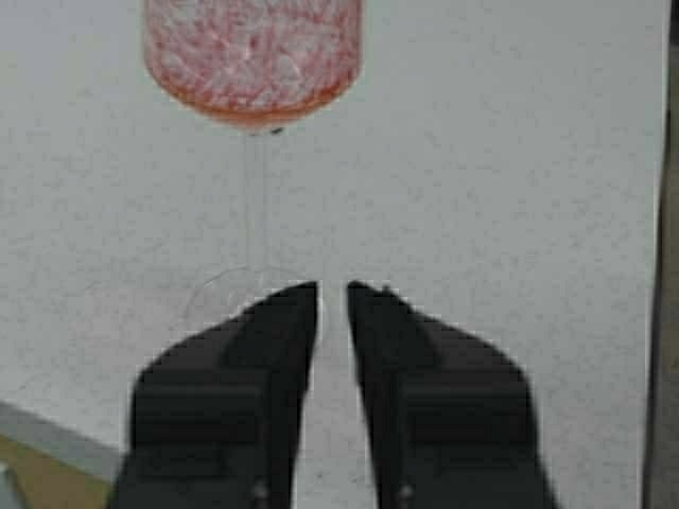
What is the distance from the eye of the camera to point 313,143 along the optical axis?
45.2 centimetres

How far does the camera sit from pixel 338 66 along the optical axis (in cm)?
22.6

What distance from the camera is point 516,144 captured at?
463 mm

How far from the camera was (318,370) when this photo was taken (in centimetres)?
30.6

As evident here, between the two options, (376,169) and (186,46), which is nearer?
(186,46)

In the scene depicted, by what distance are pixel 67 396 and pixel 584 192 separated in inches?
12.15

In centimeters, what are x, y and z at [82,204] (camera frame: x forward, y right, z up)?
(38.9, -14.3, 4.0)

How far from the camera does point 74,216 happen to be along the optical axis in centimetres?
38.0

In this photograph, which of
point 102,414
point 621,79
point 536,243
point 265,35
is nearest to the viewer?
point 265,35

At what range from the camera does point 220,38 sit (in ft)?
0.704

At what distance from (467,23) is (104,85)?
1.035ft

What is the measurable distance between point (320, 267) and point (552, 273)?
12.0 cm

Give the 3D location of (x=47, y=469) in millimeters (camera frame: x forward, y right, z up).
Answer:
(361, -151, -100)

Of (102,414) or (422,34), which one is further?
(422,34)

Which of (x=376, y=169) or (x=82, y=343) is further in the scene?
(x=376, y=169)

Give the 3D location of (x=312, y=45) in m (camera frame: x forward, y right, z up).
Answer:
(0.221, -0.009, 0.073)

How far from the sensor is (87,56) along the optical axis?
0.537 meters

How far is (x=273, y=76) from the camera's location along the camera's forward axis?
8.66 inches

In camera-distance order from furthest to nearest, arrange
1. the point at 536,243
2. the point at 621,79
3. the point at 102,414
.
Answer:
the point at 621,79, the point at 536,243, the point at 102,414

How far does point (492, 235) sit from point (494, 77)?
0.660ft

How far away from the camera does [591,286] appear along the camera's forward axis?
14.11 inches

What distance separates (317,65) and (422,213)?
0.613ft

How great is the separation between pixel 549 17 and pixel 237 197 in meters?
0.394
